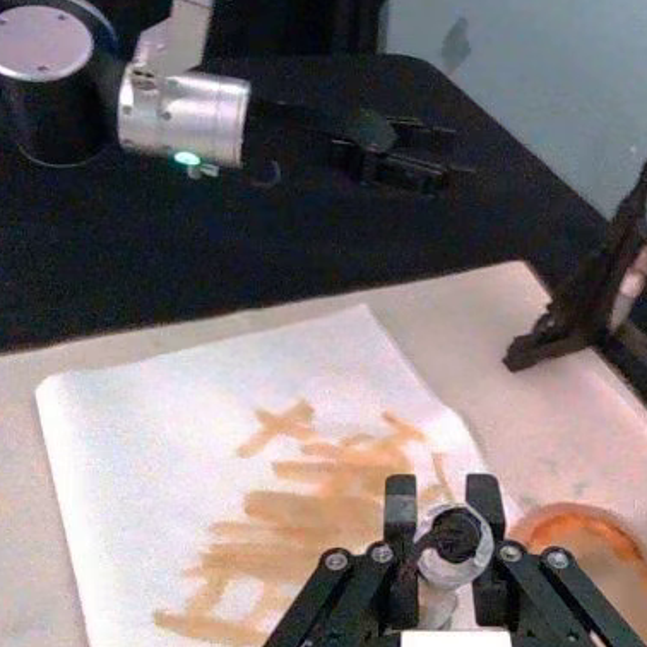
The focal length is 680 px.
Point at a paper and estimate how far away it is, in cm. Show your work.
Position in the image: (214, 464)
Edges: (69, 545), (478, 453)
Size in the image = √((478 - 69)² + (545 - 453)²) = 419 px
Real size ≈ 22.8 cm
Distance = focal length × real size / size in the image = 680 × 22.8 / 419 = 37.0 cm
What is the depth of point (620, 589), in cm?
35.3
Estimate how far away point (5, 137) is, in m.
0.61
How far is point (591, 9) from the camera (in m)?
0.65
